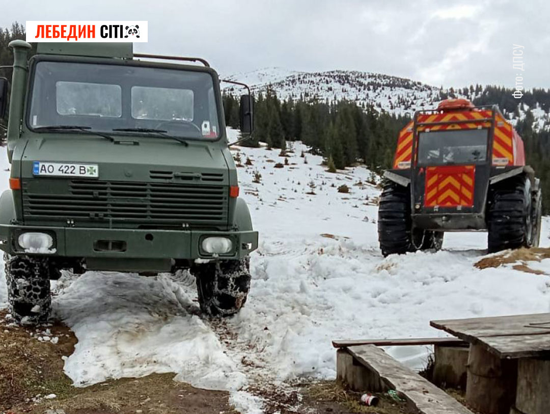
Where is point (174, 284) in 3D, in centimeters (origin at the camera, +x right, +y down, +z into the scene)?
(-121, 93, 688)

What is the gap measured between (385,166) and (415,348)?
3338 cm

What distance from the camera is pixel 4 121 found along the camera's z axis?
5457 millimetres

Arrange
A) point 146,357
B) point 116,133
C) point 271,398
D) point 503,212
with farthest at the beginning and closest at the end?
1. point 503,212
2. point 116,133
3. point 146,357
4. point 271,398

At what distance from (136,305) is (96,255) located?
3.44ft

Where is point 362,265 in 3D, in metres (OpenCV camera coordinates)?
(1.13, 0.76, 7.38)

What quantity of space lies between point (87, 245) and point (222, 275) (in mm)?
1268

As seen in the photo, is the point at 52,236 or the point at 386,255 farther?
the point at 386,255

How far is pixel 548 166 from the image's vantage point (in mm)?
52125

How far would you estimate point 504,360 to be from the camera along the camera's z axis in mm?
3180

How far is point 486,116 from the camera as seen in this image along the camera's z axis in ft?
27.5

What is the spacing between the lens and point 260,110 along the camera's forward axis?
4850 centimetres

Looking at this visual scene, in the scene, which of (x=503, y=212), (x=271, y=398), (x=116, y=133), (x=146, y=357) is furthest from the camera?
(x=503, y=212)

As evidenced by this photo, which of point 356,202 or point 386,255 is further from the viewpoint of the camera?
point 356,202

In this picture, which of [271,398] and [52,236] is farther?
[52,236]

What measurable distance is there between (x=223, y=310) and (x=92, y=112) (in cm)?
221

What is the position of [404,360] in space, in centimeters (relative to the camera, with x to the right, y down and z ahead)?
(91, 108, 402)

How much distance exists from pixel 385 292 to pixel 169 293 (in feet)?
7.67

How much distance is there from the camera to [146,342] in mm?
4477

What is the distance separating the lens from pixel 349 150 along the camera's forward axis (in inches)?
1507

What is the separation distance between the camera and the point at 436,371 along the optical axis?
3.66m

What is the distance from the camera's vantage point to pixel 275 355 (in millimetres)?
4246

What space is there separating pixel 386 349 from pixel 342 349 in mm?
616
